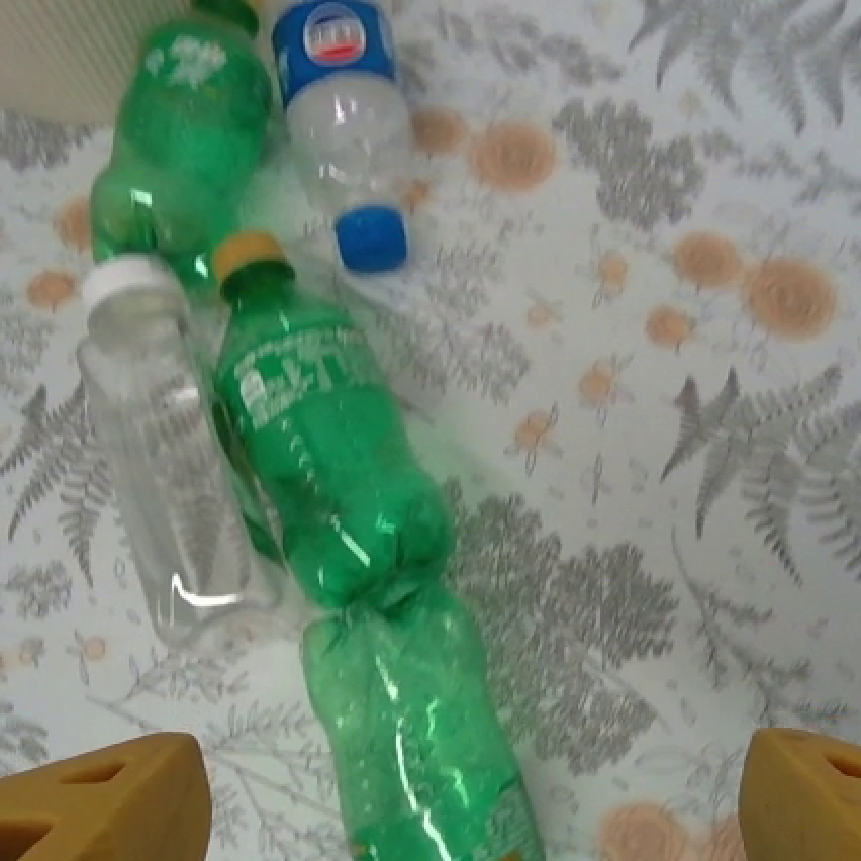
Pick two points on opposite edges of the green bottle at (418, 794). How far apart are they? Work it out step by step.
Actual span ≈ 5.9 cm
Edges: (342, 817), (519, 766)
Span in pixels = sqrt((519 - 342)^2 + (817 - 766)^2) = 184 px
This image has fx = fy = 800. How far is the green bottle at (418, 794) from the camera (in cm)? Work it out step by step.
Depth = focal length * actual span / span in pixels = 800 * 5.9 / 184 = 25.7 cm
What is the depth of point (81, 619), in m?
0.324
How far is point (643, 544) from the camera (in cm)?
32.4
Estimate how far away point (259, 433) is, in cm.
28.7
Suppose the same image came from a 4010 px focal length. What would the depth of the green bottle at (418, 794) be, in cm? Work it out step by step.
Depth = focal length * actual span / span in pixels = 4010 * 5.9 / 184 = 128.6 cm
